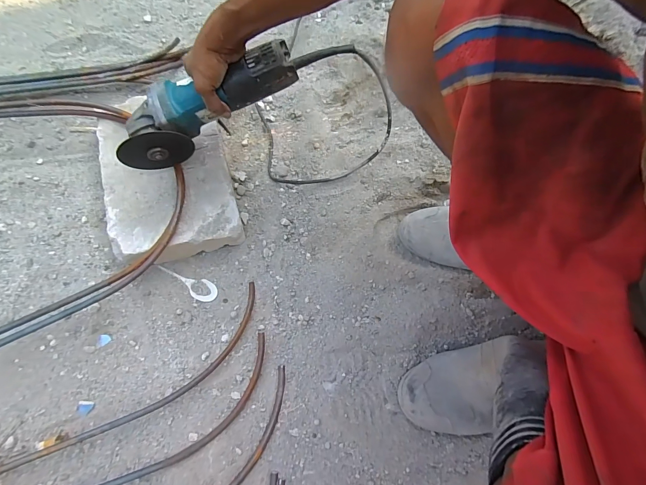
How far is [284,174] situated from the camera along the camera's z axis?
625 mm

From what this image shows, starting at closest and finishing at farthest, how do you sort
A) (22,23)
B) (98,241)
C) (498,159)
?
(498,159) → (98,241) → (22,23)

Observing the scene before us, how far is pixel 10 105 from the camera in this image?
0.554 m

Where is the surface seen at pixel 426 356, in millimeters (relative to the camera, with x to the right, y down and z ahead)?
(153, 168, 487)

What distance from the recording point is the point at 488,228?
31.4 centimetres

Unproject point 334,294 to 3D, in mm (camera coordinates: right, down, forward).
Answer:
(18, 87, 556)

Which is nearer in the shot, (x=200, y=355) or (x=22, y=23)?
(x=200, y=355)

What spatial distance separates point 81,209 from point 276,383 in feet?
1.450

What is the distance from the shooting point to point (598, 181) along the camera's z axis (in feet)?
0.915

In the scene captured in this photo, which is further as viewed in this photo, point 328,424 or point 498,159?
point 328,424

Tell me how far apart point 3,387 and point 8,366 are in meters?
0.027

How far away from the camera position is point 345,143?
2.087 ft

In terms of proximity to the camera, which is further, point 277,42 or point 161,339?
point 161,339

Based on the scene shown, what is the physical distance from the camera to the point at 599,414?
230mm

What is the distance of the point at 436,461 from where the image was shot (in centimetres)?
45.1

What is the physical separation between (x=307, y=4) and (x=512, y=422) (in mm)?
463

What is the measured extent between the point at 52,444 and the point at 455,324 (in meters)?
0.579

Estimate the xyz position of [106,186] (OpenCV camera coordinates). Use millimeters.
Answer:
(-342, -89, 525)

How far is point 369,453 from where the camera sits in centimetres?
45.3

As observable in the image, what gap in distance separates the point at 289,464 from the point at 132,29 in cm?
90.2

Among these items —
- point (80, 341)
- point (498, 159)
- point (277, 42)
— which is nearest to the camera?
point (498, 159)

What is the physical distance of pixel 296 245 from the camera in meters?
0.589

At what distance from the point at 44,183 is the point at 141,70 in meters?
0.280
